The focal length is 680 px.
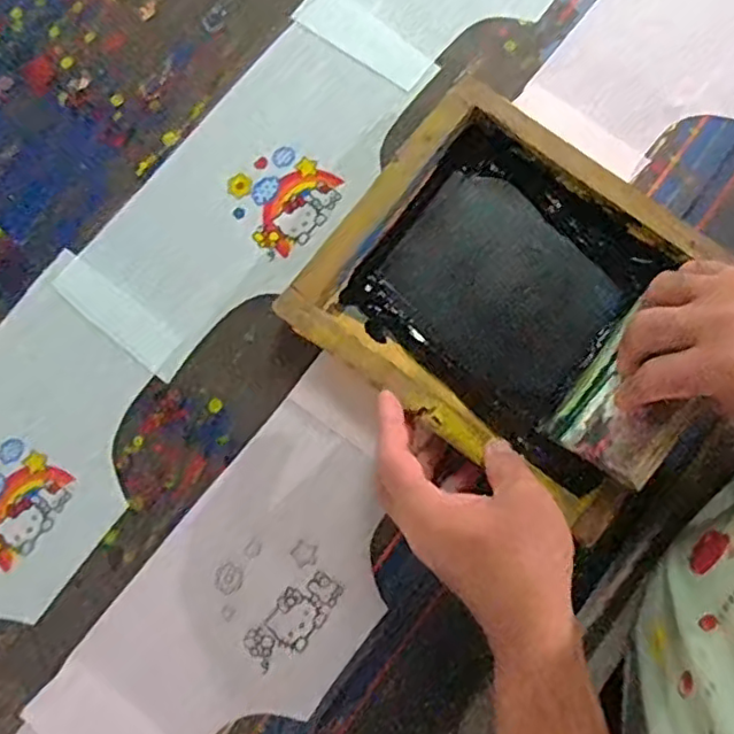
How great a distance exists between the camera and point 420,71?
53.7 centimetres

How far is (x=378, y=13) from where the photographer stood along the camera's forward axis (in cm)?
55.2

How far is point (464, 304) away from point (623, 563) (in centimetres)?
21.5

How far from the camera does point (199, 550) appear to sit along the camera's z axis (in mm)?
515

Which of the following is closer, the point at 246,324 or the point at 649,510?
the point at 649,510

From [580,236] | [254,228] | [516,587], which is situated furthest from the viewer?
[254,228]

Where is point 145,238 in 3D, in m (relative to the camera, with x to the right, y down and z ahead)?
(-0.164, -0.102, 0.561)

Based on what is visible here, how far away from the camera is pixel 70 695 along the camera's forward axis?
1.691 feet

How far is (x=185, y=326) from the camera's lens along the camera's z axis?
21.54 inches

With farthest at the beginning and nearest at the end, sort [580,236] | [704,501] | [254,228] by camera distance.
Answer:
[254,228]
[580,236]
[704,501]

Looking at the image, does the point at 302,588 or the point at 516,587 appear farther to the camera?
the point at 302,588

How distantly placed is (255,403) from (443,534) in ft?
0.63

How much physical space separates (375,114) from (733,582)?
0.42 m

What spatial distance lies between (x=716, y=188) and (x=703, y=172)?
16mm

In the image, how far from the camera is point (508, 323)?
50.7cm

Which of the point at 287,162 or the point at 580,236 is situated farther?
the point at 287,162

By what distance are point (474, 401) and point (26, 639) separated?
0.35 meters

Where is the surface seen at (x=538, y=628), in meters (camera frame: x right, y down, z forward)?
(0.095, 0.141, 0.370)

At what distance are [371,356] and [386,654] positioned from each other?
0.664 ft

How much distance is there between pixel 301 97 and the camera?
0.55 meters

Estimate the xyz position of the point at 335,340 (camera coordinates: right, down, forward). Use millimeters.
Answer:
(-17, -20, 484)

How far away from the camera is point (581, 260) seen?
495 millimetres

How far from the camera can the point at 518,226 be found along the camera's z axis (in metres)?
0.51
